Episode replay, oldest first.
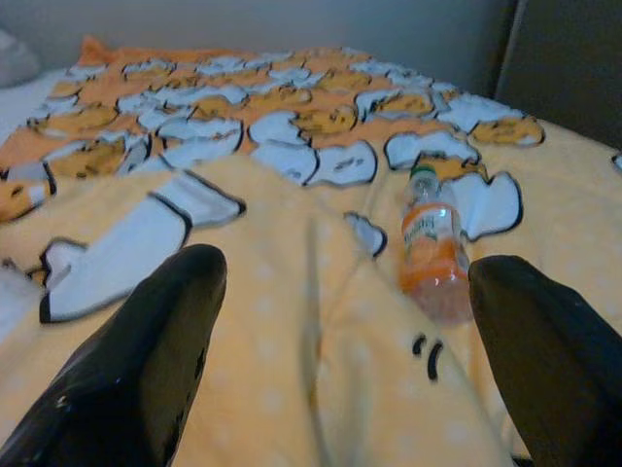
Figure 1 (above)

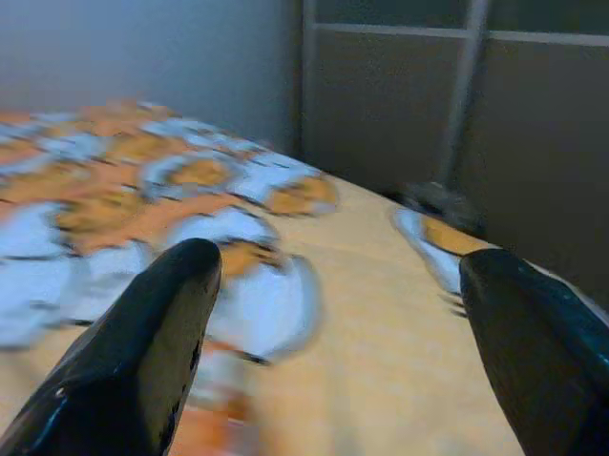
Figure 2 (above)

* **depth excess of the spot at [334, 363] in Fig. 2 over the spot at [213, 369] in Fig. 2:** 0.047 m
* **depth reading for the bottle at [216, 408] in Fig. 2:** 0.240 m
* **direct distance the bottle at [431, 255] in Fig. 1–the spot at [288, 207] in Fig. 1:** 0.121 m
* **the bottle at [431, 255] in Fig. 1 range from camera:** 0.317 m
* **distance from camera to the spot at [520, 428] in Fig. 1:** 0.081 m
